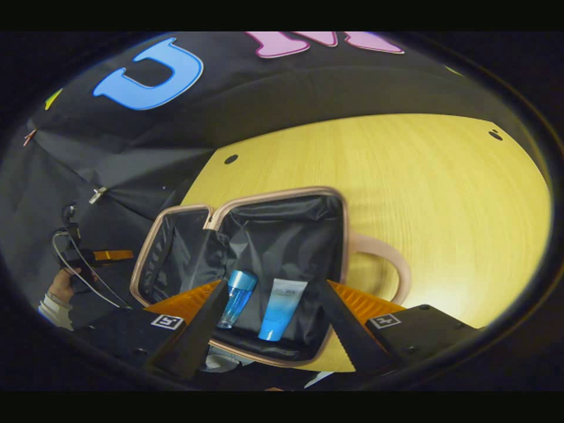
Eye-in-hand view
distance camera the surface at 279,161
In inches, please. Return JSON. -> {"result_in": 17.7}
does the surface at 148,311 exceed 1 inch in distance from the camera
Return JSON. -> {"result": true}
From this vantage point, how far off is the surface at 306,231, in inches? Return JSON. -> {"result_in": 11.1}
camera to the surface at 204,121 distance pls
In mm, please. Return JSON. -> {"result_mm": 500}
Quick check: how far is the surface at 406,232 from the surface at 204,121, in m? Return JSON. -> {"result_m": 0.671}
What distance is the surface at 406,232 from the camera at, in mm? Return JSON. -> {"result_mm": 223}
